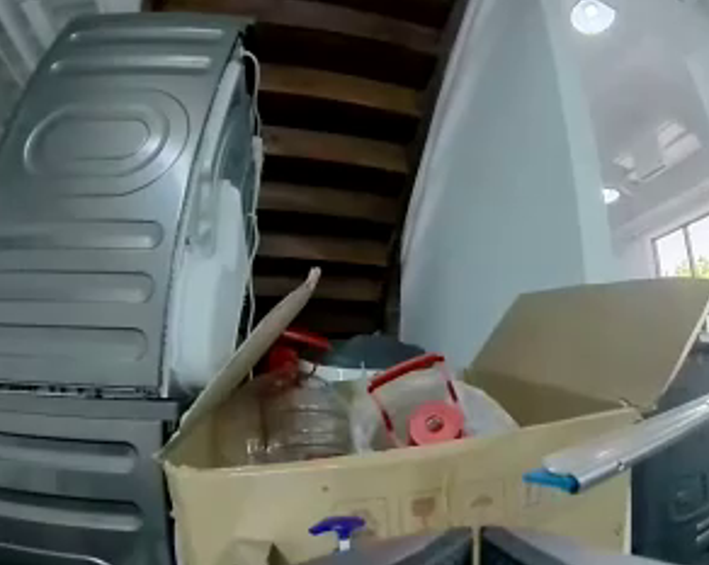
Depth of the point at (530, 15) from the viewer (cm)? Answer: approximately 102.7cm
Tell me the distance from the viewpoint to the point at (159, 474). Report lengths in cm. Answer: approximately 53.2cm
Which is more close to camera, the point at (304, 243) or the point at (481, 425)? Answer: the point at (481, 425)
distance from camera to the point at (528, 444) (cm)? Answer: approximately 31.6cm
